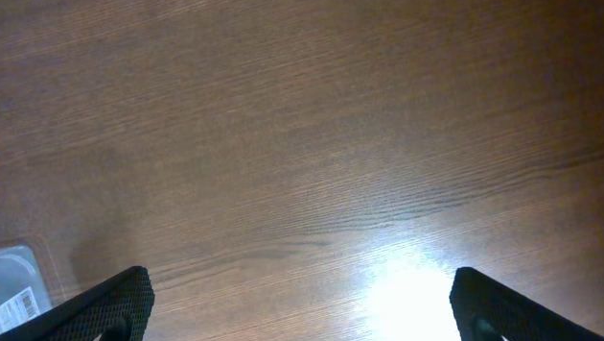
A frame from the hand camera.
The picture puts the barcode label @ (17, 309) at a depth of 0.296 m.
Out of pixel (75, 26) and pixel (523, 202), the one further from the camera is pixel (523, 202).
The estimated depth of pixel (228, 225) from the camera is 0.345 m.
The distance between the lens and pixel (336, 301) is 0.364 m.
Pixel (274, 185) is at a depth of 0.344 m.
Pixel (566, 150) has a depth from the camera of 0.360 m.
